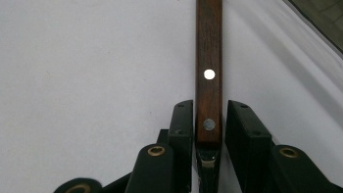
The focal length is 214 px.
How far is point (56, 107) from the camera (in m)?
0.118
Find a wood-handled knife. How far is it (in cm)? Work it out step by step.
Position in the image: (209, 58)
Edge pixels: (195, 103), (221, 103)
Size in pixels = 221 - 195 = 26 px
Actual size ~ 1.1 cm
Depth = focal length * actual size / size in pixels = 214 * 1.1 / 26 = 9.1 cm
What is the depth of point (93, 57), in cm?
12.7
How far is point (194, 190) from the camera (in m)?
0.085
